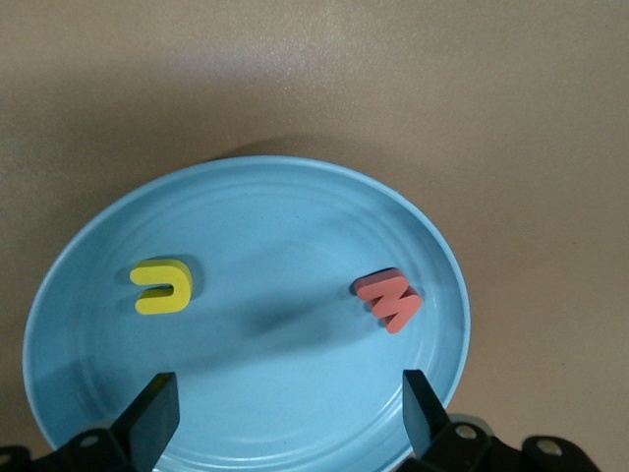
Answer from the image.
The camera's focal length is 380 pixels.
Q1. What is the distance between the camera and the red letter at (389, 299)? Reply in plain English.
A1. The red letter at (389, 299) sits 18.7 cm from the camera.

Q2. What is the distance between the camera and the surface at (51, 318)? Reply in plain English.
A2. The surface at (51, 318) sits 14.9 cm from the camera.

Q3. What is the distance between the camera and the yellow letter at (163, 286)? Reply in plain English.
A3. The yellow letter at (163, 286) sits 17.2 cm from the camera.

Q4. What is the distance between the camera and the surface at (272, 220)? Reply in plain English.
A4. The surface at (272, 220) sits 17.1 cm from the camera.

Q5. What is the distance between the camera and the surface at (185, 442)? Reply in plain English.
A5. The surface at (185, 442) sits 20.2 cm from the camera.

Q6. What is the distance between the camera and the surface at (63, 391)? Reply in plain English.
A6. The surface at (63, 391) sits 16.5 cm from the camera.

